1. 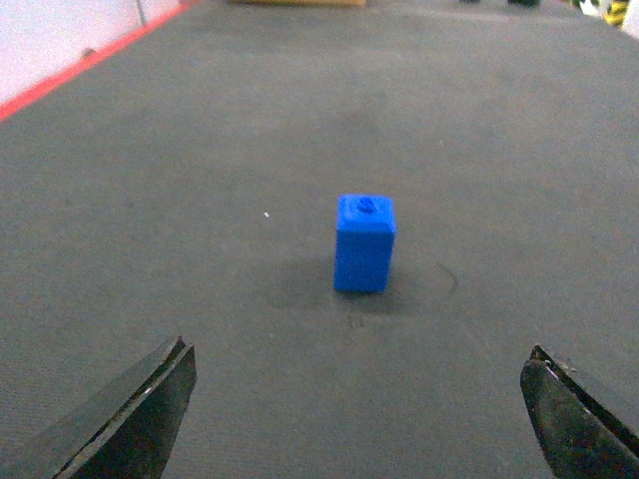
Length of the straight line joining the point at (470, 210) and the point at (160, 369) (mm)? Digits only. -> 407
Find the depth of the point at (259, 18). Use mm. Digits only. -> 1129
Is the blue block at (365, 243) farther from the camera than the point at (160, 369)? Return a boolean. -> True
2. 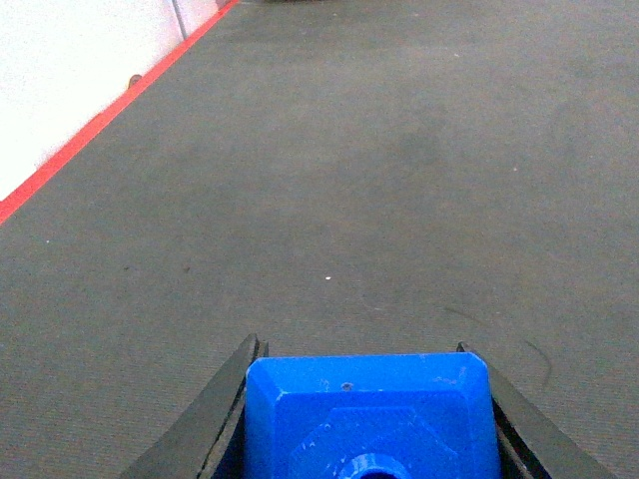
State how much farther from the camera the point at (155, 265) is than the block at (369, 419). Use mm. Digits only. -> 359
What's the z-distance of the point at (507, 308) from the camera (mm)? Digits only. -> 346
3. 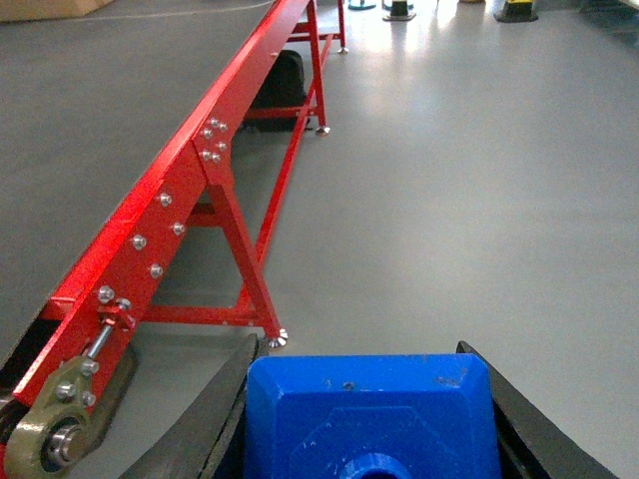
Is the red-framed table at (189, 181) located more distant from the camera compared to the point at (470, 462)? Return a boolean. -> True
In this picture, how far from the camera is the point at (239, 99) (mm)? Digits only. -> 882
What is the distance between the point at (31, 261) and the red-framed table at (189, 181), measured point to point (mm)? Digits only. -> 261
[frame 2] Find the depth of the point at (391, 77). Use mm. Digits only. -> 735
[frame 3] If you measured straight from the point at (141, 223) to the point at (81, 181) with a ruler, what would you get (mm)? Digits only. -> 156
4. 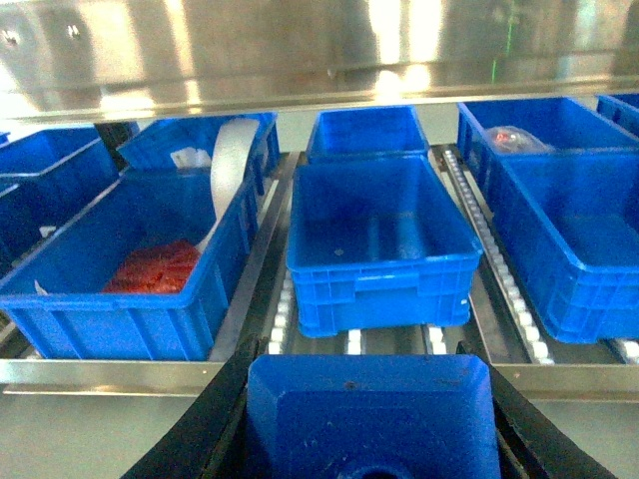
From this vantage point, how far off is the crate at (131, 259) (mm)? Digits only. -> 990
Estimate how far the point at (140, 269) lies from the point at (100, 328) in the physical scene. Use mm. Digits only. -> 293
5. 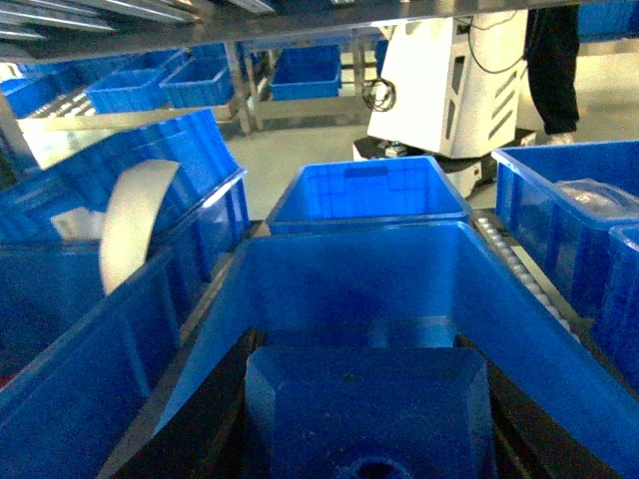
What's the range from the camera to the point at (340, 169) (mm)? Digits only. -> 994
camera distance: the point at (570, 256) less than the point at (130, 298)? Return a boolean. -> False
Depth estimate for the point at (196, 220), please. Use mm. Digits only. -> 731
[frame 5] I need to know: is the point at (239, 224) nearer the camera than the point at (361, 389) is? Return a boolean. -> False
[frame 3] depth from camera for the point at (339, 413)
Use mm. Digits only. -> 65
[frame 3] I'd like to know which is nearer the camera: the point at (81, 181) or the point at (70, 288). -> point at (70, 288)
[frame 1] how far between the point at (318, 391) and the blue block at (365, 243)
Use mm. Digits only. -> 113
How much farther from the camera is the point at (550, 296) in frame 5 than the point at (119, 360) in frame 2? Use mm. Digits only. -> 365
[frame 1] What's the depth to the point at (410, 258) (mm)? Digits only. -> 375
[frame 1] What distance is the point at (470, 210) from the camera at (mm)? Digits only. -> 438
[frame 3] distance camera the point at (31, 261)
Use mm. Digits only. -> 460
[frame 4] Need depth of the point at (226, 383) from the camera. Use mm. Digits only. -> 77
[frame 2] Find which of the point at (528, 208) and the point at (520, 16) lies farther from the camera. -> point at (520, 16)
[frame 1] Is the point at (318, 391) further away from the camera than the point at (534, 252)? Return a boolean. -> False
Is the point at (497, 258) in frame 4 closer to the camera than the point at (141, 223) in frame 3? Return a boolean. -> False
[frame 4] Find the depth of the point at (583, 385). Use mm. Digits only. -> 648
